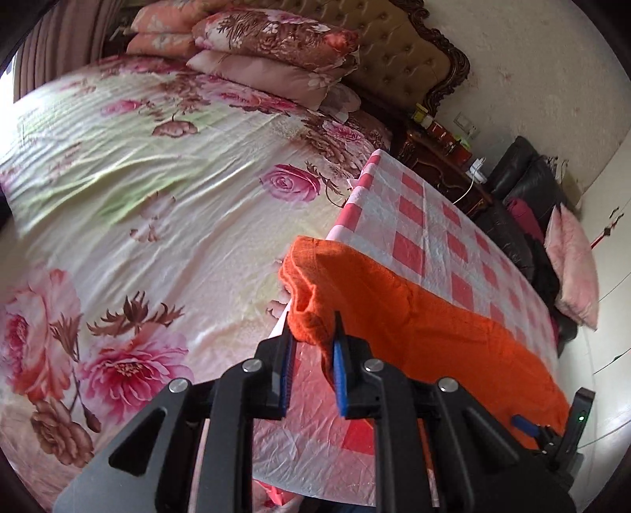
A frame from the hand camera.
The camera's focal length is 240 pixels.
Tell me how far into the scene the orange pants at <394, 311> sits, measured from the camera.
0.230 meters
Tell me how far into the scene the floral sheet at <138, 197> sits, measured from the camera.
0.317 meters
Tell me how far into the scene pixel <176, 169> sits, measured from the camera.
0.382 meters
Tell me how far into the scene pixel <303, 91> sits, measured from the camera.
0.747 meters
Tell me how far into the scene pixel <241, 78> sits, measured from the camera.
0.720 meters
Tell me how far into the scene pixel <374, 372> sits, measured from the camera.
0.075 meters
